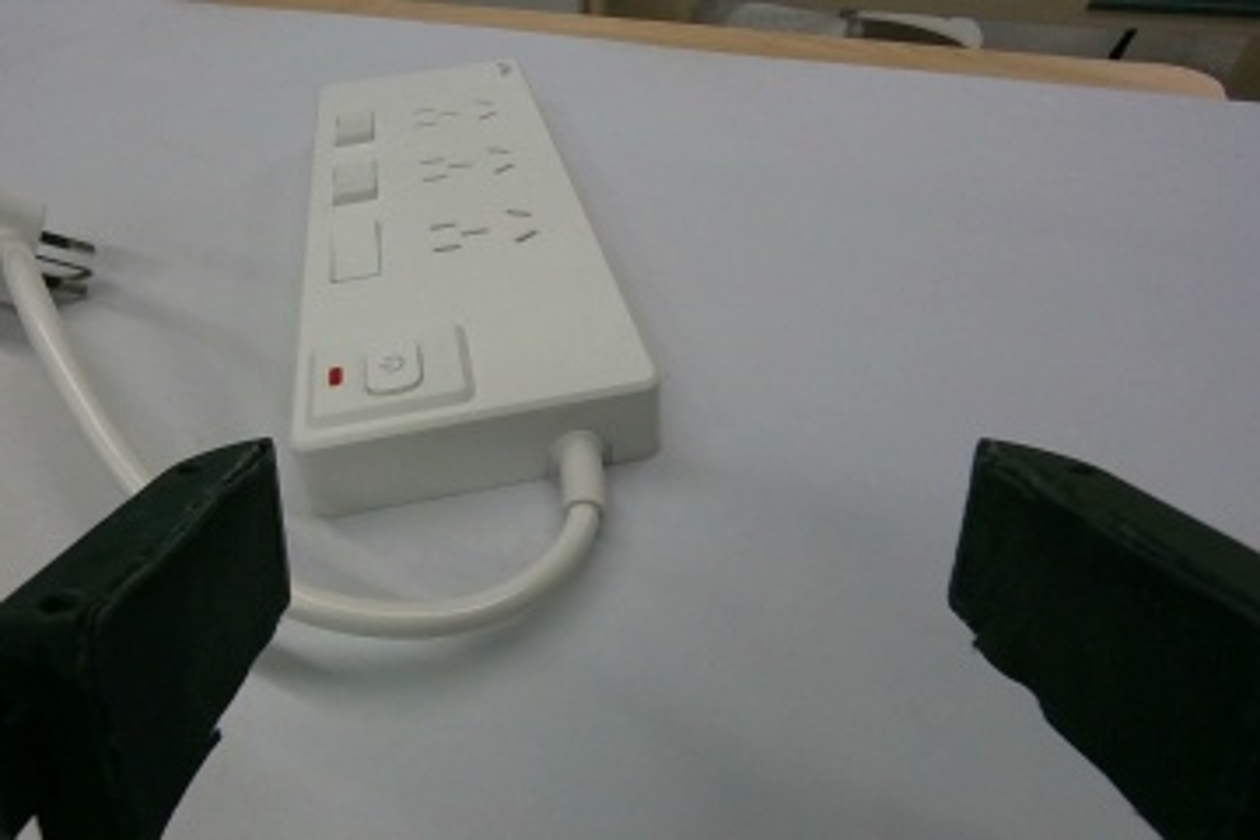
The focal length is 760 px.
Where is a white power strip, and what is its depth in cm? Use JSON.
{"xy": [470, 341], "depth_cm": 18.9}
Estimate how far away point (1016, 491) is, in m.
0.08
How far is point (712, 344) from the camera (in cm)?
21.9
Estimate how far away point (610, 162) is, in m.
0.30
